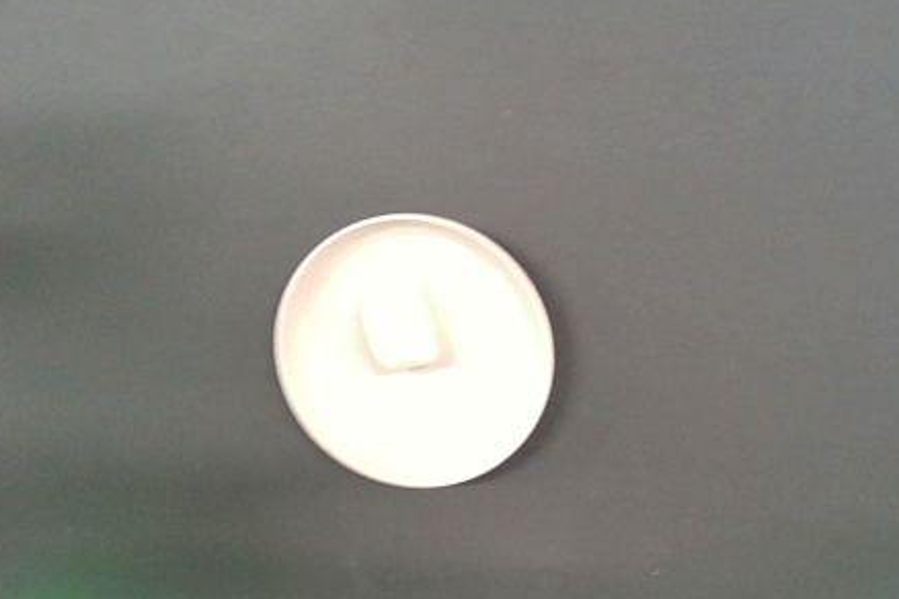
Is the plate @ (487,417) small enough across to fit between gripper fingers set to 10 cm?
No.
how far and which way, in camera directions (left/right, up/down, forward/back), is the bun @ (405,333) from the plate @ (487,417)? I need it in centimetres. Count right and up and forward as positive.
[-5.5, 5.9, -2.2]
